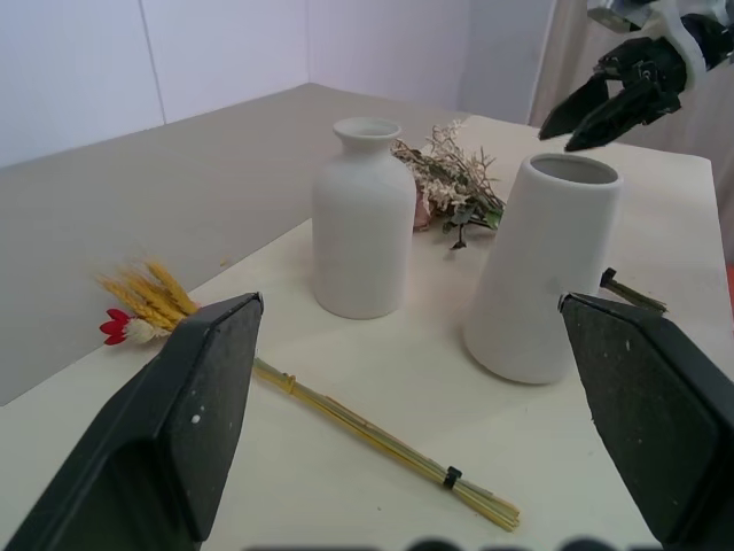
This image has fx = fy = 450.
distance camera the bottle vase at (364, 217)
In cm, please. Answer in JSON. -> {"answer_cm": 29.6}
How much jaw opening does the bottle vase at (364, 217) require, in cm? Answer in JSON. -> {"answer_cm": 7.0}
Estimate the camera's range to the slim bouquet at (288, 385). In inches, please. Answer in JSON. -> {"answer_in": 10.9}
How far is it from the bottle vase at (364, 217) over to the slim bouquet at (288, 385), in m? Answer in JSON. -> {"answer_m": 0.117}
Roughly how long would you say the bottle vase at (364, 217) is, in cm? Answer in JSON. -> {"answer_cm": 14.4}
